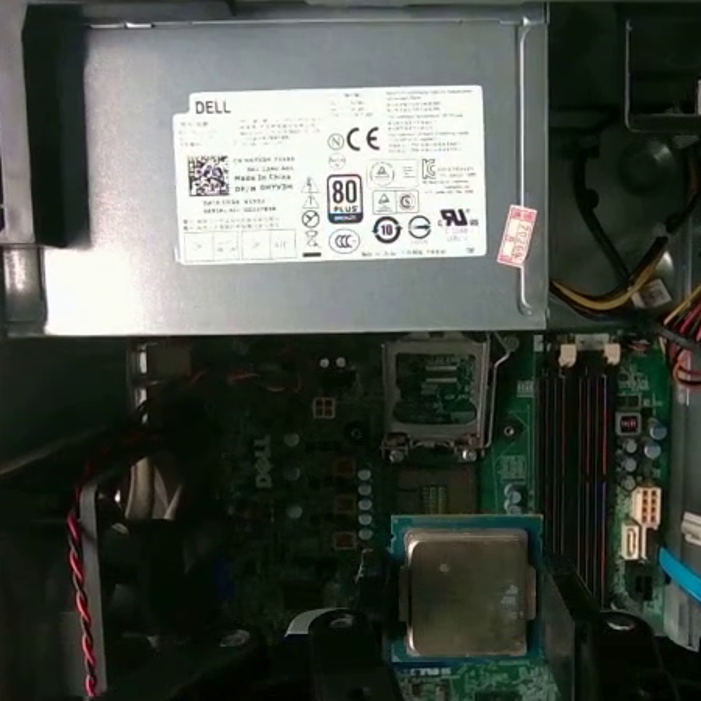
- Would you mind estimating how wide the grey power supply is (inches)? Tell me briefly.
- About 3.1 inches across.
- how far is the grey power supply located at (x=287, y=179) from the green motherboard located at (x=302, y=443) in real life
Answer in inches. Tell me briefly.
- That's roughly 6.8 inches.
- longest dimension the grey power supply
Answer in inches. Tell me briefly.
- close to 4.7 inches
